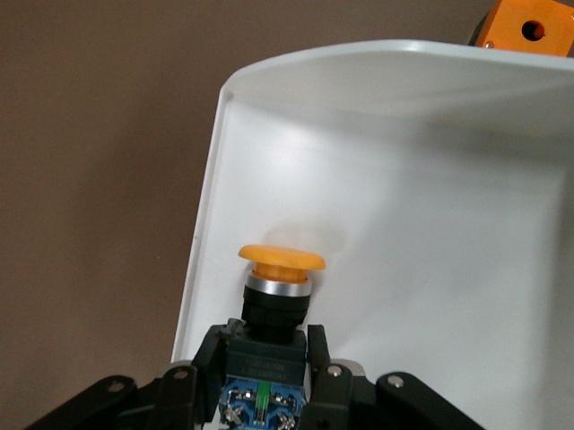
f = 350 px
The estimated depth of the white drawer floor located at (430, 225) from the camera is 17.4cm.
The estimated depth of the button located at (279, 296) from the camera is 14.2cm.
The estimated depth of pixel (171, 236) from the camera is 39.2cm.
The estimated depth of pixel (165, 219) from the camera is 39.4cm.
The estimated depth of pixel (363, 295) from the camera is 17.3cm.
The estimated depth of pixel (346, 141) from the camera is 17.8cm.
